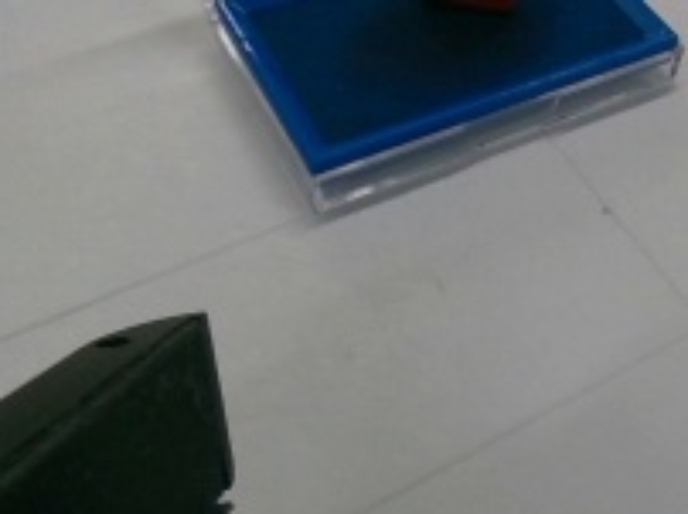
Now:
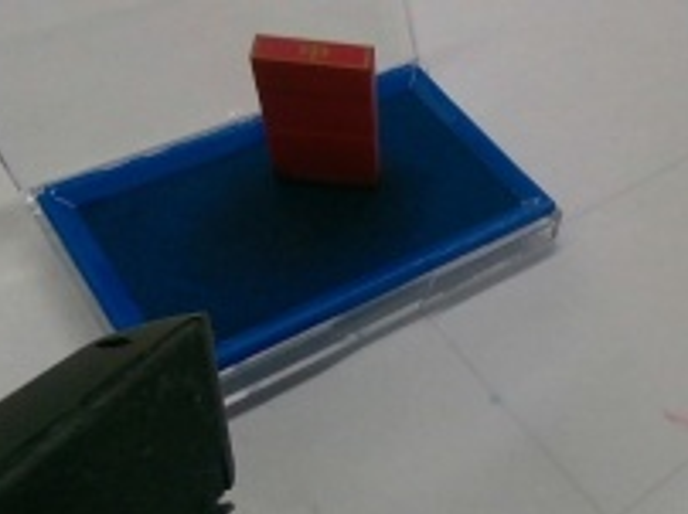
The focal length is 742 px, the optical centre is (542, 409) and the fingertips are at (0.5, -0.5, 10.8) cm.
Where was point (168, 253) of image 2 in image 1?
[325, 58]
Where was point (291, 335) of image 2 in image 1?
[424, 134]
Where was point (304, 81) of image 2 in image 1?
out of view
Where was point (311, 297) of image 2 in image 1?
[445, 105]
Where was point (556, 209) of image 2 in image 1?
[679, 44]
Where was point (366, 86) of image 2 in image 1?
out of view
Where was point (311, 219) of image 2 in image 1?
[450, 38]
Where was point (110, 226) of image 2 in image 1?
[276, 30]
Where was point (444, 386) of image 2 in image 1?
[560, 196]
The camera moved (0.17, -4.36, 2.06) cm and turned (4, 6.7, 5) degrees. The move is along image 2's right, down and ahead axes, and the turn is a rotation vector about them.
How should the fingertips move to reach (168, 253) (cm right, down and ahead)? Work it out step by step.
In image 1: (325, 58)
Lens distortion: small
Without the rotation = (325, 58) rotated by (-4, -6.7, -5) degrees = (207, 130)
Shift in y = 130 − 253 = -123 px
Pixels from centre = 130 − 409 = -279 px
Depth = (focal length × move down − pixels from centre × move ahead) / shift = (742 × (-4.36) − (-279) × 2.06) / (-123) = (-3235.12 − (-574.74)) / (-123) = -2660.38 / (-123) = 21.6 cm
Right of the camera = (x − centre x) × depth / focal length = (168 − 542) × 21.6 / 742 = -10.9 cm
Down from the camera = (y − centre y) × depth / focal length = (253 − 409) × 21.6 / 742 = -4.5 cm
Offset = (right, down, depth) − fingertips = (-10.9, -4.5, 21.6) − (0.5, -0.5, 10.8) = (-11.4, -4.0, 10.8) cm
Between the fingers? no
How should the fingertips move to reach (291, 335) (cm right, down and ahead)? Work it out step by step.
In image 1: (424, 134)
Lens distortion: small
Without the rotation = (424, 134) rotated by (-4, -6.7, -5) degrees = (315, 200)
Shift in y = 200 − 335 = -135 px
Pixels from centre = 200 − 409 = -209 px
Depth = (focal length × move down − pixels from centre × move ahead) / shift = (742 × (-4.36) − (-209) × 2.06) / (-135) = (-3235.12 − (-430.54)) / (-135) = -2804.58 / (-135) = 20.8 cm
Right of the camera = (x − centre x) × depth / focal length = (291 − 542) × 20.8 / 742 = -7.0 cm
Down from the camera = (y − centre y) × depth / focal length = (335 − 409) × 20.8 / 742 = -2.1 cm
Offset = (right, down, depth) − fingertips = (-7.0, -2.1, 20.8) − (0.5, -0.5, 10.8) = (-7.5, -1.6, 10.0) cm
Between the fingers? no
